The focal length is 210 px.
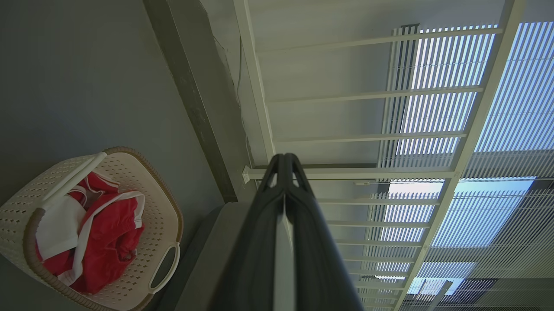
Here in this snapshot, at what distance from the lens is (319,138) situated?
36.76 inches

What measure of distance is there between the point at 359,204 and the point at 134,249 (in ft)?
3.354

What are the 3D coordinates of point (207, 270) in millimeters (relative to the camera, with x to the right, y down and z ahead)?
(-198, 355, 603)

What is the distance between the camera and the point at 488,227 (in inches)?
47.19

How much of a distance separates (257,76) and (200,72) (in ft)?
0.688

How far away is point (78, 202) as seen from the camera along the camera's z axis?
14.87 inches

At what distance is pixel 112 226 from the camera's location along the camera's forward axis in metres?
0.393

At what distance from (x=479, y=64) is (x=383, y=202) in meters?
0.726

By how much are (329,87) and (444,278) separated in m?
1.685

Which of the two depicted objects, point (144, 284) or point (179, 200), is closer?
point (144, 284)

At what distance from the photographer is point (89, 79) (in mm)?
441

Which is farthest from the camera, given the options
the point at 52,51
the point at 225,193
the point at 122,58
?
the point at 225,193

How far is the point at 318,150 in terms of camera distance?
1.230 metres

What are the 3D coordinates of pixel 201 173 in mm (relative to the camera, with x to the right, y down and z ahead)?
(-304, 104, 864)

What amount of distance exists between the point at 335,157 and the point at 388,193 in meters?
0.338

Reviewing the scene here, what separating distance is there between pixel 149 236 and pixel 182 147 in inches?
13.02

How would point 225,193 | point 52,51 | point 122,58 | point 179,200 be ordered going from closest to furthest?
point 52,51 → point 122,58 → point 179,200 → point 225,193

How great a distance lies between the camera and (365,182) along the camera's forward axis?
1112 millimetres

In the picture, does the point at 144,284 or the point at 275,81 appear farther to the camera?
the point at 275,81

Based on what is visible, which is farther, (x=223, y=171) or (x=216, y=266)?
(x=223, y=171)

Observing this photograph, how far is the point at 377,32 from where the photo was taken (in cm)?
84.2

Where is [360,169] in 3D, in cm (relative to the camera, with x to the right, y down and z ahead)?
(41.6, 10.3, 103.1)

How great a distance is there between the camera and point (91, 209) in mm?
382
